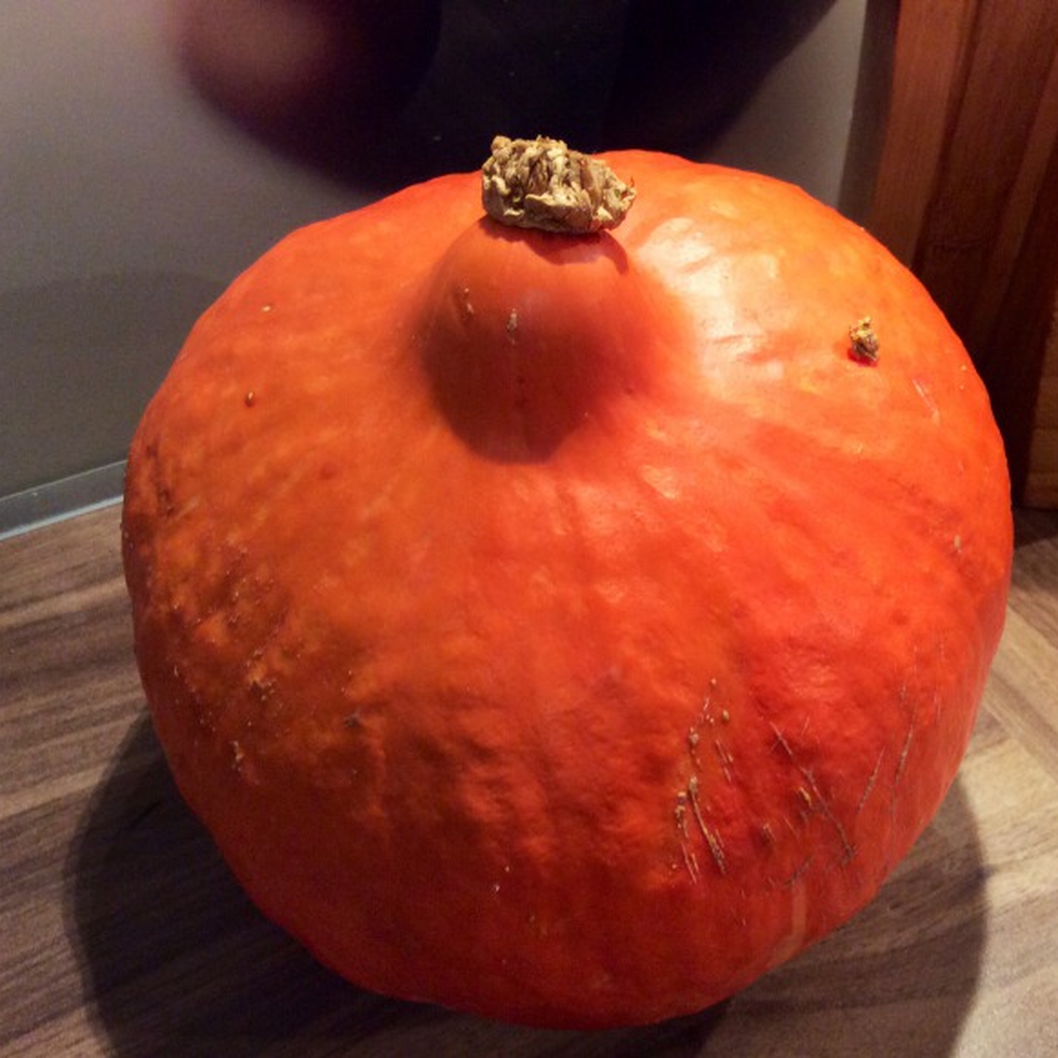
Q1. Give me the longest visible dimension of the dried pumpkin stem located at [551, 188]. Round it. Reply in plain English.
A1. 3 cm, roughly.

Q2. Estimate the pumpkin located at [568, 584]'s real width, not how big it looks in the image. Round it. Reply in plain English.
A2. My estimate is 19 cm.

Q3. Estimate the distance that separates the dried pumpkin stem located at [551, 188] and the pumpkin located at [568, 584]. Round it. Reply in plain English.
A3. ~8 cm

